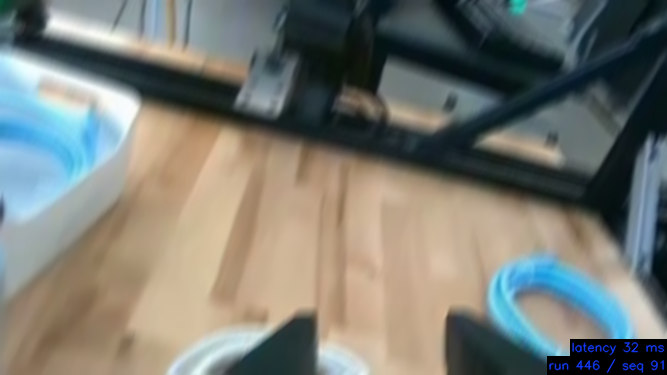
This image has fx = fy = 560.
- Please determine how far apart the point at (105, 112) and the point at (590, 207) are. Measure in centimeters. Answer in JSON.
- {"answer_cm": 55.3}
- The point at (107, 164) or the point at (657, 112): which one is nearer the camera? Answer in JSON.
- {"answer": "point at (107, 164)"}
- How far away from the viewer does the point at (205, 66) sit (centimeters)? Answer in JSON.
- {"answer_cm": 72.1}
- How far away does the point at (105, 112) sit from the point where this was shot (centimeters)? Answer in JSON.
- {"answer_cm": 45.9}
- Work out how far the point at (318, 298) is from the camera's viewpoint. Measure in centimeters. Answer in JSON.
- {"answer_cm": 46.2}
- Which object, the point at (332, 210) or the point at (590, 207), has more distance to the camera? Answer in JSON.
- {"answer": "point at (590, 207)"}
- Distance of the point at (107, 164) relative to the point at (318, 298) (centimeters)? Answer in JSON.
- {"answer_cm": 19.9}
